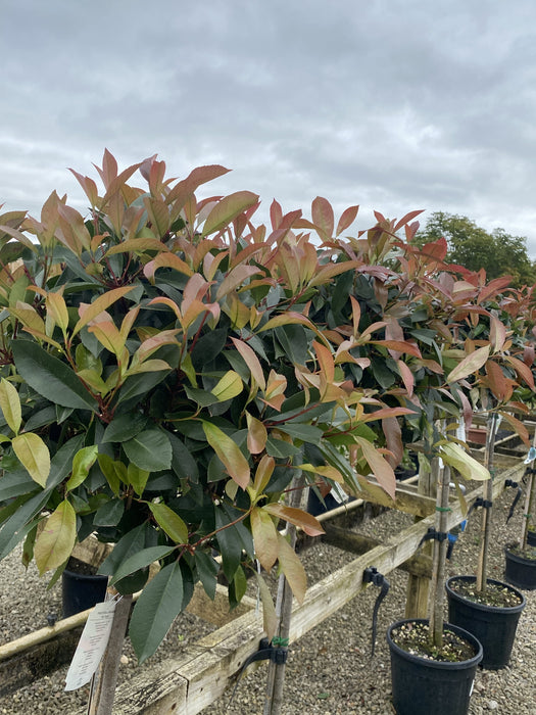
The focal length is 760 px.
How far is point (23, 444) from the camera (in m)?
0.98
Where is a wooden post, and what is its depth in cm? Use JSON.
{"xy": [420, 581], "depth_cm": 239.6}
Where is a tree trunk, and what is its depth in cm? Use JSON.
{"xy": [439, 552], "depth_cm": 211.8}
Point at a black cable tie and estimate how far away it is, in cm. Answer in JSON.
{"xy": [384, 586], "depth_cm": 190.2}
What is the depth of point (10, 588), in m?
2.54
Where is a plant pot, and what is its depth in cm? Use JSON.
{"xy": [486, 622], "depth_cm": 232.3}
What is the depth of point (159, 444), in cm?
99.9
